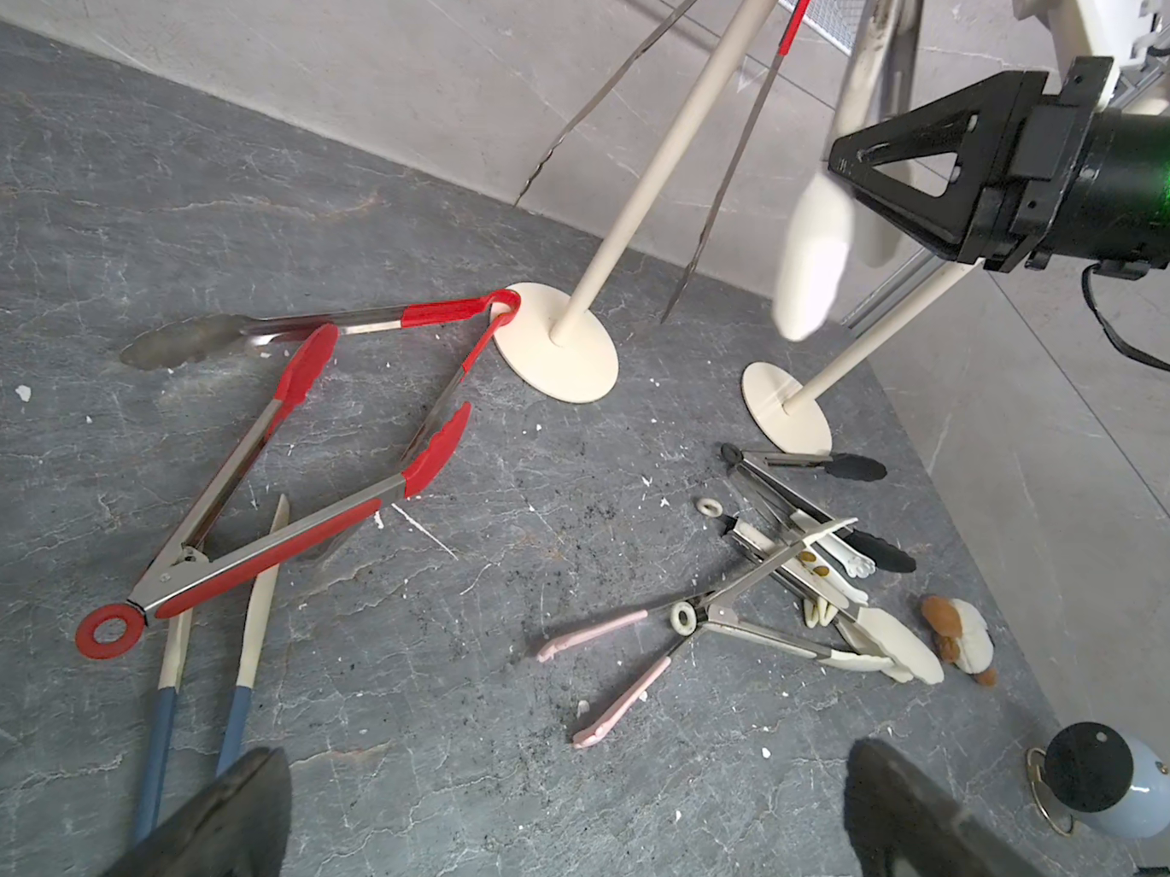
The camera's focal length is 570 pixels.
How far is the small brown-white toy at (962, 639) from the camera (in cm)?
56.4
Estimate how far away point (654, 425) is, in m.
0.57
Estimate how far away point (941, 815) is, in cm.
7.7
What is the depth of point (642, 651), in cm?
43.5
